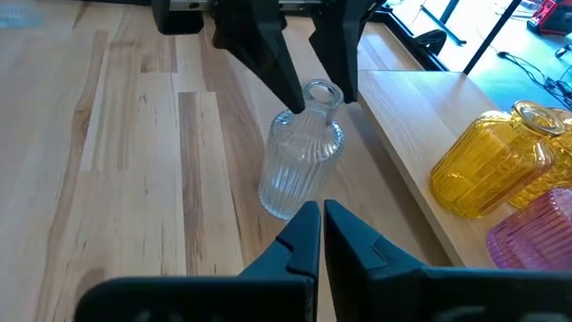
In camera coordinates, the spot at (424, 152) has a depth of 30.7 centimeters.
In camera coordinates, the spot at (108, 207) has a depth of 25.5 centimeters.
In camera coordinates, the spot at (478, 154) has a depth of 22.7 centimeters.
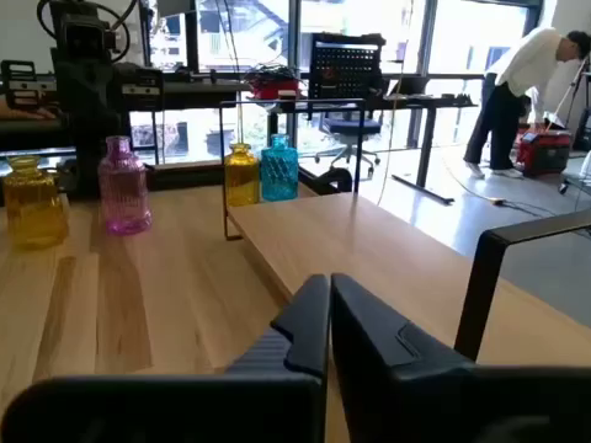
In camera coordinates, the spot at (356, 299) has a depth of 8.6 centimeters.
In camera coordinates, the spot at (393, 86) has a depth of 303.5 centimeters.
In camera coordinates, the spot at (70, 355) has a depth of 32.9 centimeters.
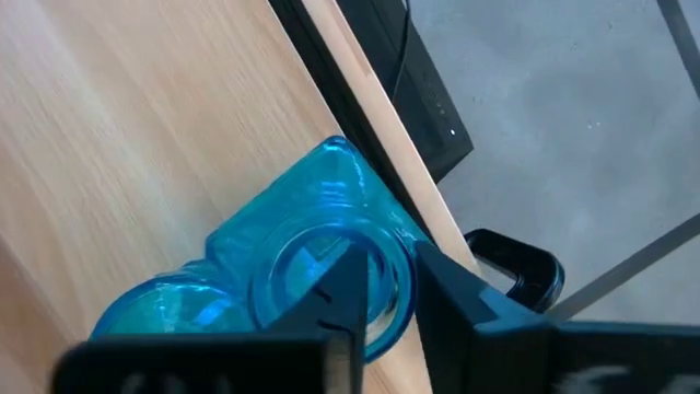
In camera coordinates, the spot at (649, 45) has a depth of 121.1 centimeters.
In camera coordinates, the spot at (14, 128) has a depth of 19.6 centimeters.
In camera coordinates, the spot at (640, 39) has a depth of 120.5 centimeters.
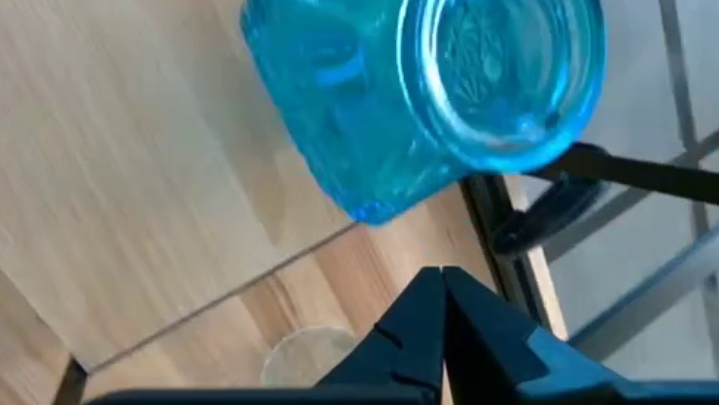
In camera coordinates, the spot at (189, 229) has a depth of 19.9 centimeters.
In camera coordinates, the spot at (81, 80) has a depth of 17.7 centimeters.
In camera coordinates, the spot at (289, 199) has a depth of 21.2 centimeters.
